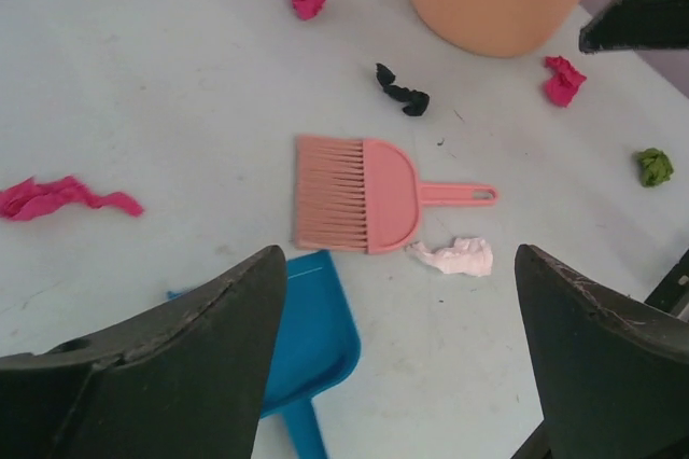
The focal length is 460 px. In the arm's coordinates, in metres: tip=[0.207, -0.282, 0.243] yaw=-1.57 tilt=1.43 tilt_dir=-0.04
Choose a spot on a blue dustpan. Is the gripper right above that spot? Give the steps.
Blue dustpan: at (315, 348)
Spot straight below the gripper: (331, 381)
Gap right in the image ≈ -0.012 m
Gap up in the image ≈ 0.026 m
Image right, in the arm's axes = (cos(yaw), sin(yaw)) = (cos(-1.57), sin(-1.57)) = (0.001, -1.000)
Image up, in the arm's axes = (-sin(yaw), cos(yaw)) = (1.000, 0.001)
Move = gap right × image right + gap up × image up = -0.012 × (0.001, -1.000) + 0.026 × (1.000, 0.001) = (0.026, 0.012) m
Target = tip + move = (0.207, -0.282) + (0.026, 0.012) = (0.233, -0.270) m
Distance to move = √(0.026² + 0.012²) = 0.029 m
Lined up (within 0.02 m)? 0.029 ≥ 0.02, so no
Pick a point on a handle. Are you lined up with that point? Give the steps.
Handle: at (468, 195)
Spot straight below the gripper: (331, 381)
Gap right in the image ≈ 0.124 m
Gap up in the image ≈ 0.181 m
Image right, in the arm's axes = (cos(yaw), sin(yaw)) = (cos(-1.57), sin(-1.57)) = (0.001, -1.000)
Image up, in the arm's axes = (-sin(yaw), cos(yaw)) = (1.000, 0.001)
Move = gap right × image right + gap up × image up = 0.124 × (0.001, -1.000) + 0.181 × (1.000, 0.001) = (0.181, -0.124) m
Target = tip + move = (0.207, -0.282) + (0.181, -0.124) = (0.388, -0.406) m
Distance to move = √(0.181² + (-0.124)²) = 0.219 m
Lined up (within 0.02 m)? 0.219 ≥ 0.02, so no
